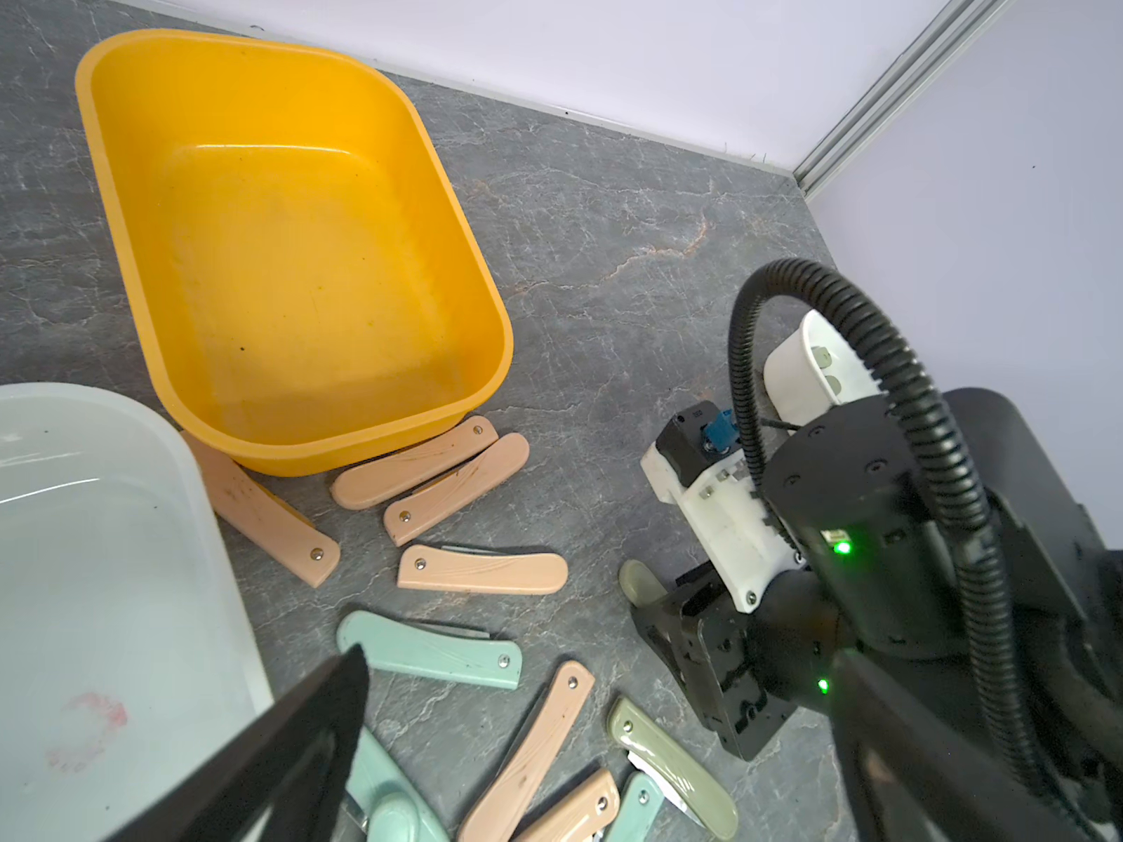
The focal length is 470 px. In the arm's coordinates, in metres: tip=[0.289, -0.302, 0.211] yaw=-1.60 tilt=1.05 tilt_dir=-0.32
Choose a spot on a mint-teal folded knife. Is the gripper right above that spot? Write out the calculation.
Mint-teal folded knife: pixel (427, 650)
Where the gripper would land: (417, 691)
Gap right in the image ≈ 0.002 m
Gap up in the image ≈ 0.017 m
Image right, in the arm's axes = (cos(yaw), sin(yaw)) = (cos(-1.60), sin(-1.60)) = (-0.029, -1.000)
Image up, in the arm's axes = (-sin(yaw), cos(yaw)) = (1.000, -0.029)
Move = gap right * image right + gap up * image up = 0.002 * (-0.029, -1.000) + 0.017 * (1.000, -0.029) = (0.017, -0.002) m
New position = tip + move = (0.289, -0.302) + (0.017, -0.002) = (0.306, -0.304) m
Length of the move = sqrt(0.017^2 + (-0.002)^2) = 0.017 m
Lined up (within 0.02 m)? 0.017 < 0.02, so yes
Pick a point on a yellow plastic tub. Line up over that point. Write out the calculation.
Yellow plastic tub: pixel (311, 276)
Where the gripper would land: (417, 691)
Gap right in the image ≈ -0.103 m
Gap up in the image ≈ 0.219 m
Image right, in the arm's axes = (cos(yaw), sin(yaw)) = (cos(-1.60), sin(-1.60)) = (-0.029, -1.000)
Image up, in the arm's axes = (-sin(yaw), cos(yaw)) = (1.000, -0.029)
Move = gap right * image right + gap up * image up = -0.103 * (-0.029, -1.000) + 0.219 * (1.000, -0.029) = (0.222, 0.097) m
New position = tip + move = (0.289, -0.302) + (0.222, 0.097) = (0.511, -0.205) m
Length of the move = sqrt(0.222^2 + 0.097^2) = 0.242 m
Already lined up (within 0.02 m)? 0.242 >= 0.02, so no
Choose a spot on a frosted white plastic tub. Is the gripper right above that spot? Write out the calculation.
Frosted white plastic tub: pixel (47, 546)
Where the gripper would land: (417, 691)
Gap right in the image ≈ -0.167 m
Gap up in the image ≈ 0.051 m
Image right, in the arm's axes = (cos(yaw), sin(yaw)) = (cos(-1.60), sin(-1.60)) = (-0.029, -1.000)
Image up, in the arm's axes = (-sin(yaw), cos(yaw)) = (1.000, -0.029)
Move = gap right * image right + gap up * image up = -0.167 * (-0.029, -1.000) + 0.051 * (1.000, -0.029) = (0.056, 0.166) m
New position = tip + move = (0.289, -0.302) + (0.056, 0.166) = (0.345, -0.136) m
Length of the move = sqrt(0.056^2 + 0.166^2) = 0.175 m
Lined up (within 0.02 m)? 0.175 >= 0.02, so no
